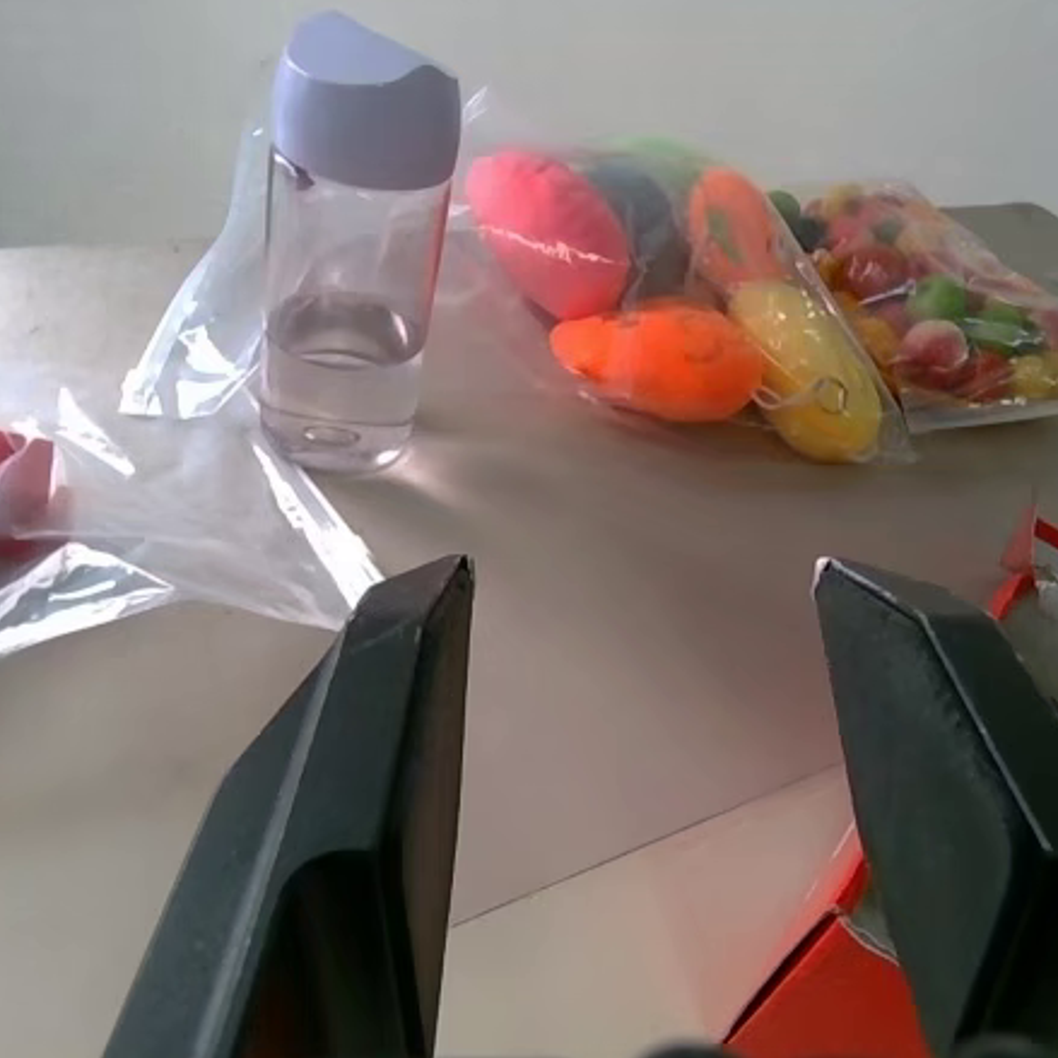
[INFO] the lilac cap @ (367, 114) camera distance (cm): 26
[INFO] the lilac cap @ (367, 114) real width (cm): 5
